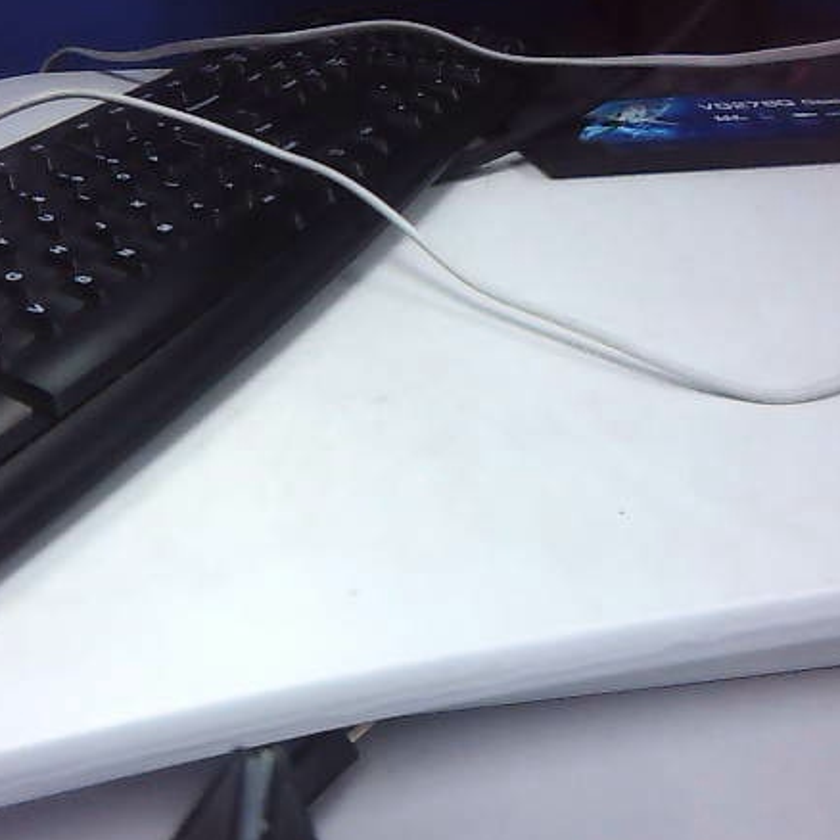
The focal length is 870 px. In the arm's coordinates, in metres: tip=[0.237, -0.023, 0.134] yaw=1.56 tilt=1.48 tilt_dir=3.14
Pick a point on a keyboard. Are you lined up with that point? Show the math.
Keyboard: at (41, 311)
Where the gripper would land if lowered vertically: below the picture
Gap right in the picture ≈ -0.076 m
Gap up in the picture ≈ 0.150 m
Picture right, in the arm's axes = (cos(yaw), sin(yaw)) = (cos(1.56), sin(1.56)) = (0.011, 1.000)
Picture up, in the arm's axes = (-sin(yaw), cos(yaw)) = (-1.000, 0.011)
Move = gap right × picture right + gap up × picture up = -0.076 × (0.011, 1.000) + 0.150 × (-1.000, 0.011) = (-0.151, -0.074) m
Target = tip + move = (0.237, -0.023) + (-0.151, -0.074) = (0.086, -0.097) m
Length of the move = √((-0.151)² + (-0.074)²) = 0.168 m
Lined up (within 0.02 m)? 0.168 ≥ 0.02, so no
